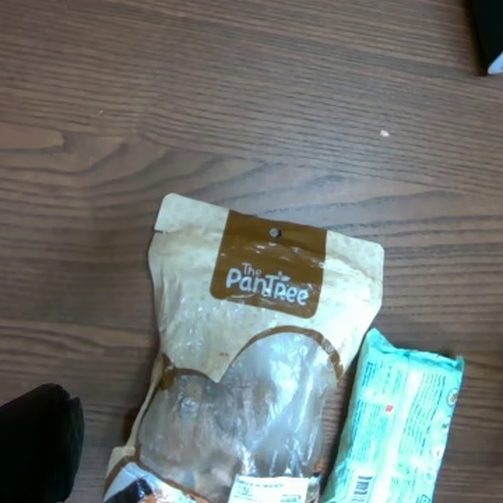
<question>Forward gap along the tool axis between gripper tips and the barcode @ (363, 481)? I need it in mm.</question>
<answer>134 millimetres</answer>
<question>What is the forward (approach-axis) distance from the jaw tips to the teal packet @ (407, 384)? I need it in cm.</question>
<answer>16.3 centimetres</answer>
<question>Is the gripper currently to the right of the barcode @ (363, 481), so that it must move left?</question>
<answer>no</answer>
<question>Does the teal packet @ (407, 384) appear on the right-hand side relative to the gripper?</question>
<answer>yes</answer>
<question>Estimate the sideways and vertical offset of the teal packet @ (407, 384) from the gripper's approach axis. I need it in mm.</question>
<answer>right: 77 millimetres and down: 141 millimetres</answer>
